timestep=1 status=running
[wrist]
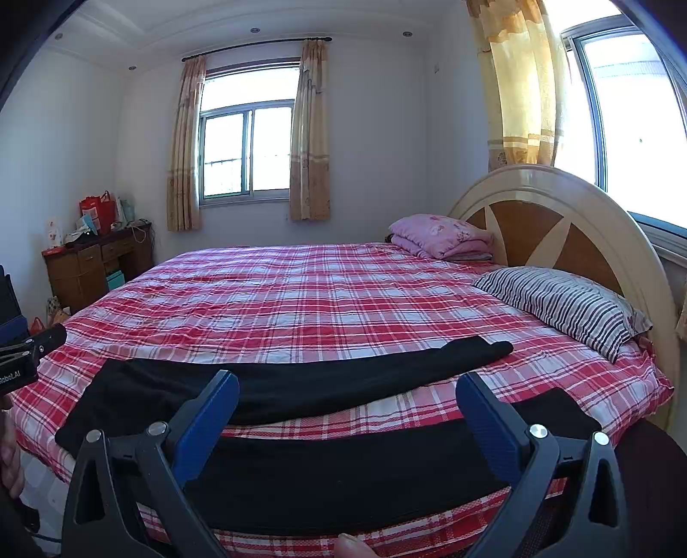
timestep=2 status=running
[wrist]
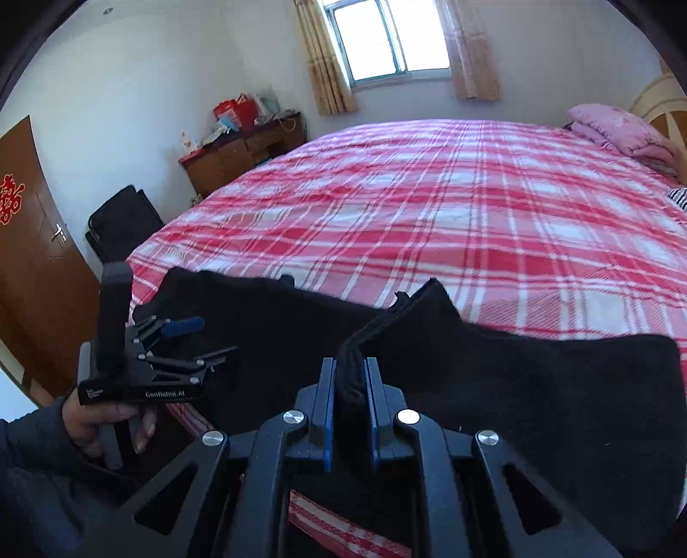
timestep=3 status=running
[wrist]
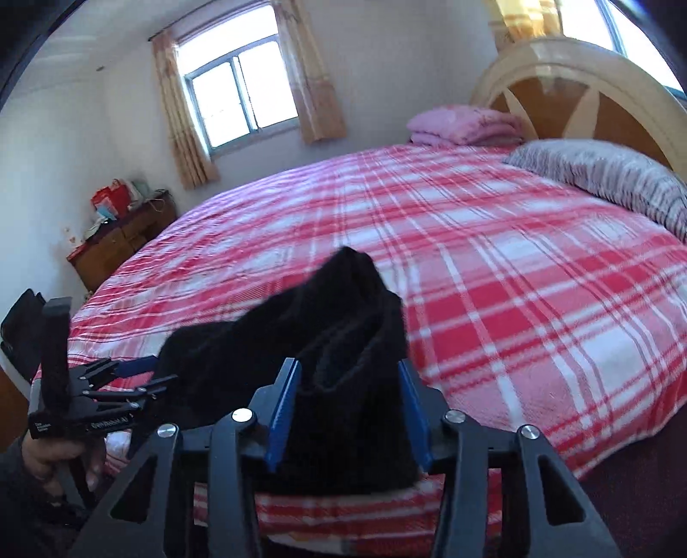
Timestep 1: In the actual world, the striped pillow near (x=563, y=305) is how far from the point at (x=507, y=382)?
~39 centimetres.

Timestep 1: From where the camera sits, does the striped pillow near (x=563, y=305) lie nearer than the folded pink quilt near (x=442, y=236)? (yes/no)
Yes.

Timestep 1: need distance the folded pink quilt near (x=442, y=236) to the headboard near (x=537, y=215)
~49 centimetres.

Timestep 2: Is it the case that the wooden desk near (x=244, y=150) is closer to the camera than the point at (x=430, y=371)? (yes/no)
No.

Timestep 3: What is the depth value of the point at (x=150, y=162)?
~195 centimetres.

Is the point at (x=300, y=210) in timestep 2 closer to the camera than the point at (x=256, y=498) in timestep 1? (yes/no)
No.

